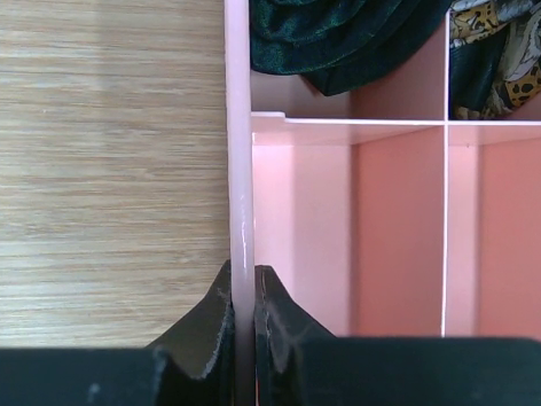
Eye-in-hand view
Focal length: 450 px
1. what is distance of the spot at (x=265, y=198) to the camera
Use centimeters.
18.7
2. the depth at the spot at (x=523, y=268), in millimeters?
177
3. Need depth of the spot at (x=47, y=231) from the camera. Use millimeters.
172
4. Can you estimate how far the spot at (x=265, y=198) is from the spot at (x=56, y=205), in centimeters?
8.2
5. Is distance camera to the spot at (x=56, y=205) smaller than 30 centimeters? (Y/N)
Y
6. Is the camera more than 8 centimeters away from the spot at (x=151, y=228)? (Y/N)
Y
